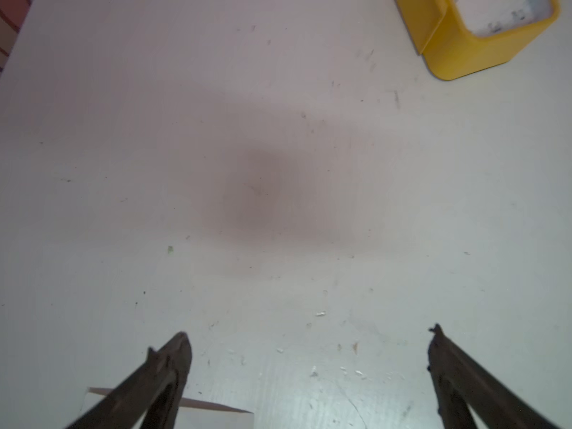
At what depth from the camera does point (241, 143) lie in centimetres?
19.7

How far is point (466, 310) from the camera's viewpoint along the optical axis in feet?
0.603

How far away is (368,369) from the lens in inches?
6.98

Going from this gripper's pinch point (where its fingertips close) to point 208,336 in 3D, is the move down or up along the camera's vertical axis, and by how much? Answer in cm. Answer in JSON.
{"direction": "down", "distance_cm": 3.2}

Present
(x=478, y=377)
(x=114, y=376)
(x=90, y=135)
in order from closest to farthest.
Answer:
(x=478, y=377) < (x=114, y=376) < (x=90, y=135)

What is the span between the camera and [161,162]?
0.194m

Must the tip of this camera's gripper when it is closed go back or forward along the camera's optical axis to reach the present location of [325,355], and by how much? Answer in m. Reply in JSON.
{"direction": "forward", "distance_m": 0.082}

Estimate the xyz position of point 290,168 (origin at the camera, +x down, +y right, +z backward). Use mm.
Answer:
(-35, 5, -195)

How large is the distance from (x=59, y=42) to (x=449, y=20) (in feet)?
1.006

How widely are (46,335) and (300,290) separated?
0.570ft

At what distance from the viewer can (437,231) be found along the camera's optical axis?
19.1cm

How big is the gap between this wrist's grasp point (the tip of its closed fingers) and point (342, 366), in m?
0.105

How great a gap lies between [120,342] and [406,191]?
0.239 meters

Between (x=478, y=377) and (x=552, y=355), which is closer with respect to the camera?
(x=478, y=377)

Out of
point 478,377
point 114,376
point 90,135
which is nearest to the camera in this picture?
point 478,377

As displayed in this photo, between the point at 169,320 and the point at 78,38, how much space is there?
0.220m

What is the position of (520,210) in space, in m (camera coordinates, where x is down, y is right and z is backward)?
(-0.003, 0.208, -0.195)

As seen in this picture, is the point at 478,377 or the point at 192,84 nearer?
the point at 478,377

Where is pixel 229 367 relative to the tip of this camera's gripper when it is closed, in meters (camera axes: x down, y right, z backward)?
(0.053, -0.048, -0.081)

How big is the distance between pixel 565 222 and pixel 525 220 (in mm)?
41

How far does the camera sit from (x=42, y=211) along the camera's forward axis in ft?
0.616

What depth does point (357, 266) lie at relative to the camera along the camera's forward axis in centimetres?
18.7

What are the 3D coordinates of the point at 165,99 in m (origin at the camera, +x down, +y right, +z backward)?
(-0.086, -0.095, -0.200)

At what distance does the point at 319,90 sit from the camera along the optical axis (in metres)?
0.204

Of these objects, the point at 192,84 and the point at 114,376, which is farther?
the point at 192,84

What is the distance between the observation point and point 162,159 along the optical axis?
194 millimetres
